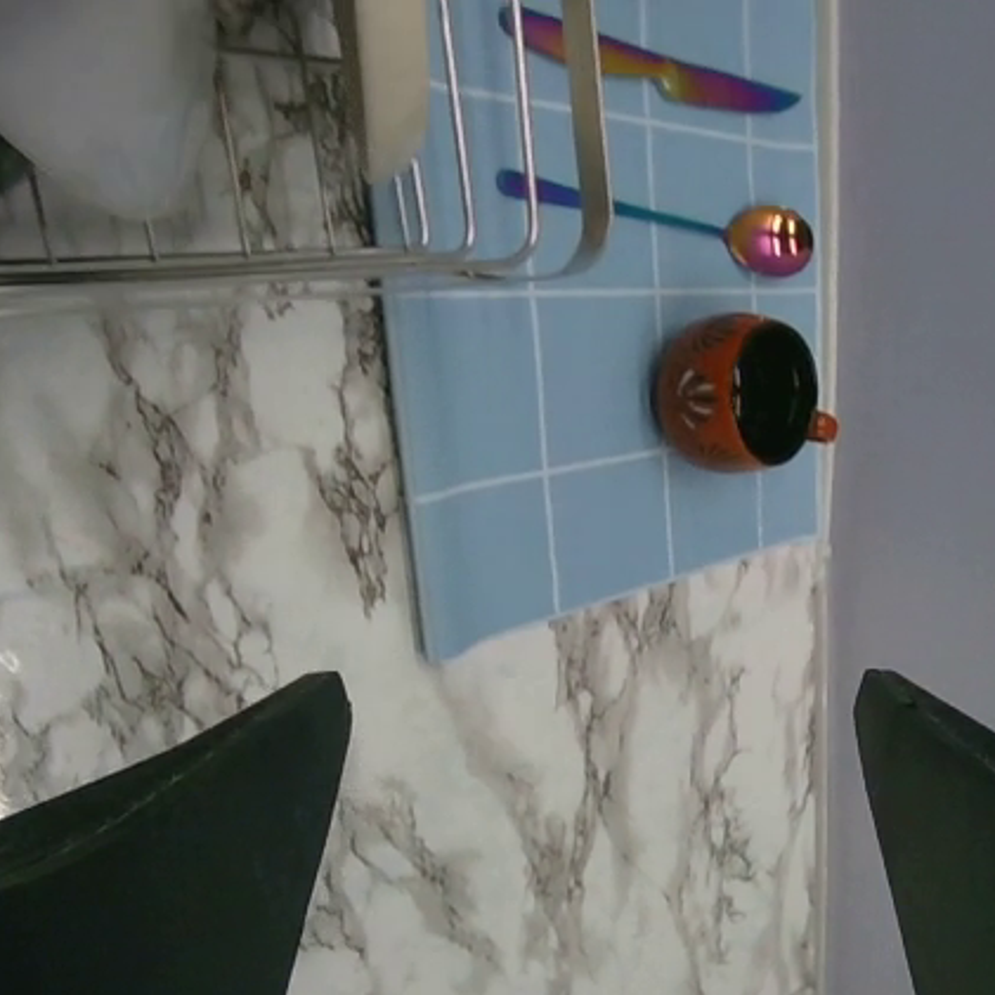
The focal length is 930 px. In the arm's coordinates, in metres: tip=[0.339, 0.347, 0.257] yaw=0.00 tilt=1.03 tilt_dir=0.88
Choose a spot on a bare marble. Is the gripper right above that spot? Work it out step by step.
Bare marble: at (138, 511)
Spot straight below the gripper: (106, 561)
Offset right in the picture ≈ 0.011 m
Offset up in the picture ≈ 0.016 m
Picture right, in the arm's axes = (cos(yaw), sin(yaw)) = (cos(0.00), sin(0.00)) = (1.000, 0.000)
Picture up, in the arm's axes = (-sin(yaw), cos(yaw)) = (0.000, 1.000)
Move = offset right × picture right + offset up × picture up = 0.011 × (1.000, 0.000) + 0.016 × (0.000, 1.000) = (0.011, 0.016) m
Goal = tip + move = (0.339, 0.347) + (0.011, 0.016) = (0.350, 0.363) m
Length of the move = √(0.011² + 0.016²) = 0.019 m
Lined up (within 0.02 m)? 0.019 < 0.02, so yes
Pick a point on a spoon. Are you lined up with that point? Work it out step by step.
Spoon: at (766, 239)
Spot straight below the gripper: (106, 561)
Offset right in the picture ≈ 0.336 m
Offset up in the picture ≈ 0.143 m
Picture right, in the arm's axes = (cos(yaw), sin(yaw)) = (cos(0.00), sin(0.00)) = (1.000, 0.000)
Picture up, in the arm's axes = (-sin(yaw), cos(yaw)) = (0.000, 1.000)
Move = offset right × picture right + offset up × picture up = 0.336 × (1.000, 0.000) + 0.143 × (0.000, 1.000) = (0.336, 0.143) m
Goal = tip + move = (0.339, 0.347) + (0.336, 0.143) = (0.675, 0.490) m
Length of the move = √(0.336² + 0.143²) = 0.365 m
Lined up (within 0.02 m)? 0.365 ≥ 0.02, so no
